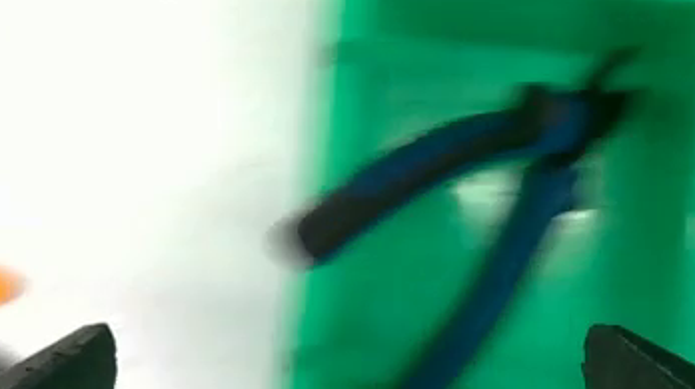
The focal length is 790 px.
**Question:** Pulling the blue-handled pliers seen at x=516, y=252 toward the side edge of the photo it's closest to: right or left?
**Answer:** right

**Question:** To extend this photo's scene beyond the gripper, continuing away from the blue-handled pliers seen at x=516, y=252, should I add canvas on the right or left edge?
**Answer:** left

